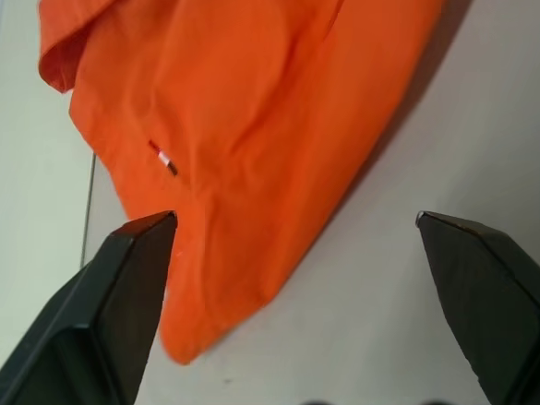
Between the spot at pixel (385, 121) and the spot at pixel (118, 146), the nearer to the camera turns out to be the spot at pixel (385, 121).
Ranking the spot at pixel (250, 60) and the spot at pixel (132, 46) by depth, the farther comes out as the spot at pixel (132, 46).
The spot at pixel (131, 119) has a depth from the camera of 213mm.
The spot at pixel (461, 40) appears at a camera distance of 132mm.
